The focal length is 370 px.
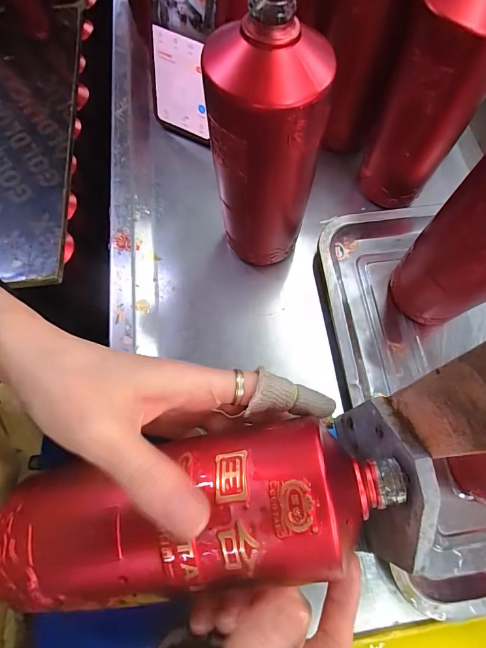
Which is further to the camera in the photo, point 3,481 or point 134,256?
point 134,256

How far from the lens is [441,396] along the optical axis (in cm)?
16.6

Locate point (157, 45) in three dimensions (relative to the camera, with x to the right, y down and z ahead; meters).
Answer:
(-0.084, -0.280, 0.386)

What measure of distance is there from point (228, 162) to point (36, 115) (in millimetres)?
564

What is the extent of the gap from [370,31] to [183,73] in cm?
18.9

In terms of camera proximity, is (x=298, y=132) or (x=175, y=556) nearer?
(x=175, y=556)

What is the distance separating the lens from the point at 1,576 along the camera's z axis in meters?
0.187

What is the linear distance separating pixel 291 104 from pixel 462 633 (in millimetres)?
379

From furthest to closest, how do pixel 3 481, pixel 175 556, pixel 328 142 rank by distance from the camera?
1. pixel 328 142
2. pixel 3 481
3. pixel 175 556

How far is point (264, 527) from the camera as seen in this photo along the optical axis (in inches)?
6.38

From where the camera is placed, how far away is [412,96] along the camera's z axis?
291mm

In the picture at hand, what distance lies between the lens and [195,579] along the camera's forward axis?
0.555 feet

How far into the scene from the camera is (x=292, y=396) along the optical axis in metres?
0.210

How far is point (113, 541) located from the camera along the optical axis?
186 mm

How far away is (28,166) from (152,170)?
30.9 cm

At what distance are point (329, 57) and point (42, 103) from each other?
0.622m

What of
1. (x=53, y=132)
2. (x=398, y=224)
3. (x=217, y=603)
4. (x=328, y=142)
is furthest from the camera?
(x=53, y=132)

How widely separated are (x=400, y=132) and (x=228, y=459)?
1.032 ft

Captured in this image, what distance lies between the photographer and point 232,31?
219 millimetres

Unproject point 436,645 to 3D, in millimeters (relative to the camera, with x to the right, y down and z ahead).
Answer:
(141, 232, 247)

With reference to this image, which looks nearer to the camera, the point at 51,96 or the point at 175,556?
the point at 175,556

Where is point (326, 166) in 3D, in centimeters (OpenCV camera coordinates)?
(10.5, -19.3, 44.9)

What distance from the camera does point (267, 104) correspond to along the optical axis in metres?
0.211
